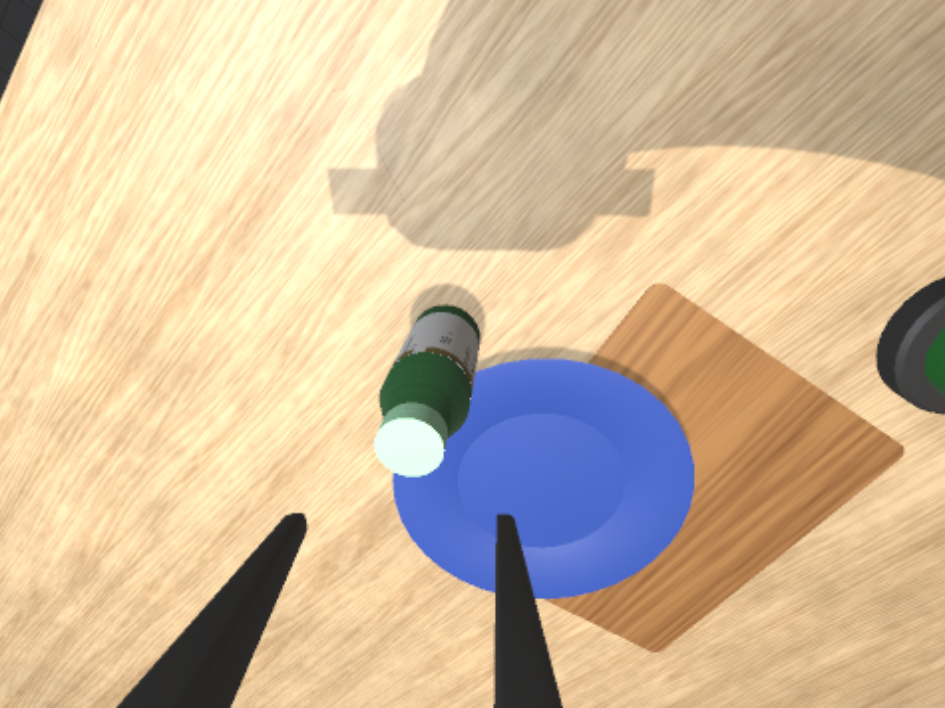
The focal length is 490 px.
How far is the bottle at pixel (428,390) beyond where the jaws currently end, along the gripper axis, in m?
0.096
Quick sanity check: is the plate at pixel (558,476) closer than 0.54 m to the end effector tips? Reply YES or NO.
YES.
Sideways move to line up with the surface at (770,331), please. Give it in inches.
7.9 right
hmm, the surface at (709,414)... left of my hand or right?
right
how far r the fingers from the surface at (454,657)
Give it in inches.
15.9
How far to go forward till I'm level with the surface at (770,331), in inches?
7.6
